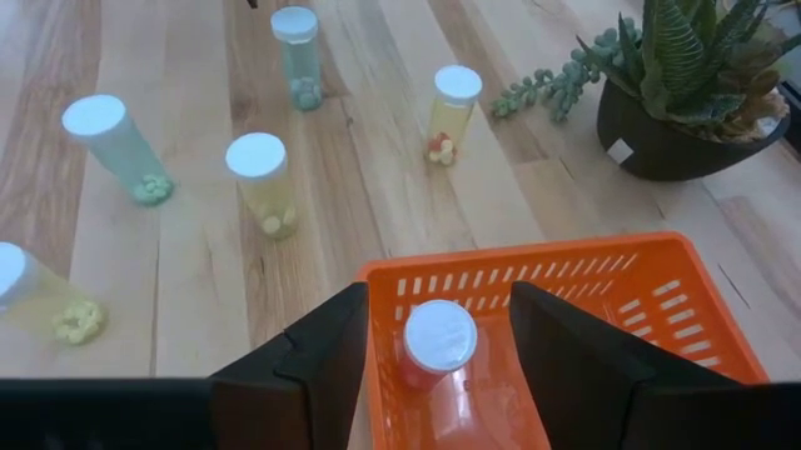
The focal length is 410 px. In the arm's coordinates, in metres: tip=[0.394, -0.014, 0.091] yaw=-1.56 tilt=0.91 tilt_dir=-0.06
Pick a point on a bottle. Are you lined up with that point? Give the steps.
Bottle: at (439, 340)
Going straight down, the gripper lands at: (420, 339)
Error right in the picture ≈ 0.007 m
Error up in the picture ≈ 0.000 m
Picture right, in the arm's axes = (cos(yaw), sin(yaw)) = (cos(-1.56), sin(-1.56)) = (0.011, -1.000)
Picture up, in the arm's axes = (-sin(yaw), cos(yaw)) = (1.000, 0.011)
Move = error right × picture right + error up × picture up = 0.007 × (0.011, -1.000) + 0.000 × (1.000, 0.011) = (0.000, -0.007) m
Target = tip + move = (0.394, -0.014) + (0.000, -0.007) = (0.394, -0.021) m
Length of the move = √(0.000² + (-0.007)²) = 0.007 m
Lined up (within 0.02 m)? 0.007 < 0.02, so yes
